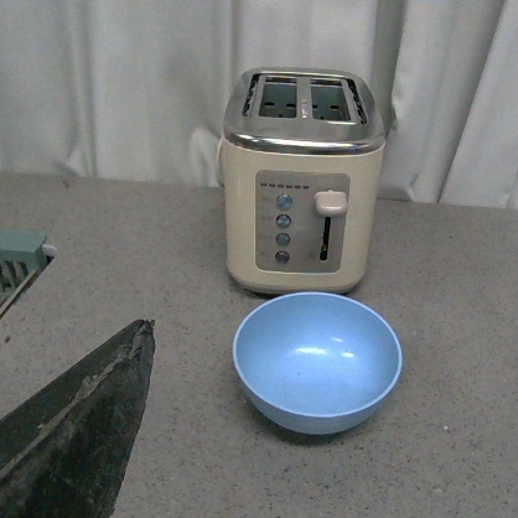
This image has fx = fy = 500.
Compute the distance between the fingertips and the blue bowl at <317, 357>.
=> approx 356 millimetres
